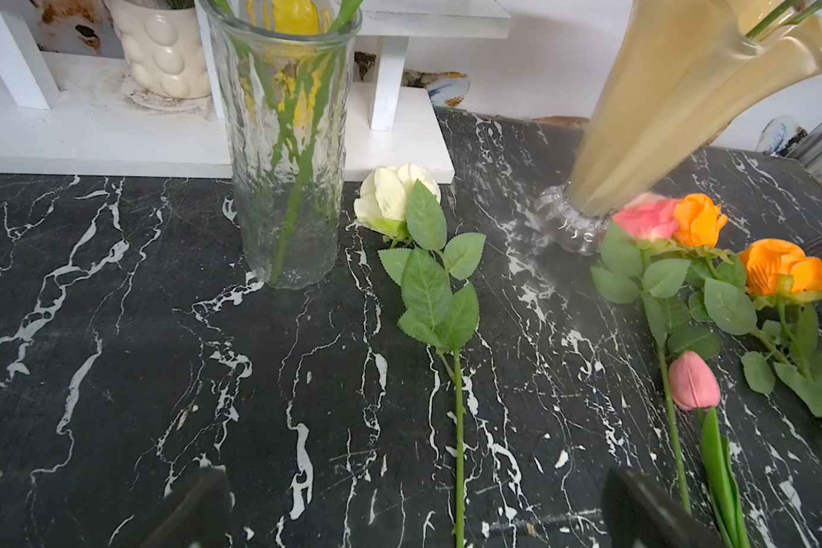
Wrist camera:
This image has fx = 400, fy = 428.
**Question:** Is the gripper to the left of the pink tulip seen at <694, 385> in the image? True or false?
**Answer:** true

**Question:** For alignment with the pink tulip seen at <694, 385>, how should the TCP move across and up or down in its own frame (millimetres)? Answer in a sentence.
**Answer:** It's 226 millimetres right and 144 millimetres down.

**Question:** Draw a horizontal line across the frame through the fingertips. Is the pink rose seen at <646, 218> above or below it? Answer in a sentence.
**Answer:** The pink rose seen at <646, 218> appears above the fingertips in the frame.

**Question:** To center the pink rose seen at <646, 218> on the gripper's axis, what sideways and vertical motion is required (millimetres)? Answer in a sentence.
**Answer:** Shift 239 millimetres right and 62 millimetres down.

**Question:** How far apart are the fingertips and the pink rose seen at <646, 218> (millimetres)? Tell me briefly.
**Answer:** 412 millimetres, roughly.

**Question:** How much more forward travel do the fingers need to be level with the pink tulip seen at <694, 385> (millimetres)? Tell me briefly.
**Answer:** 186 millimetres forward.

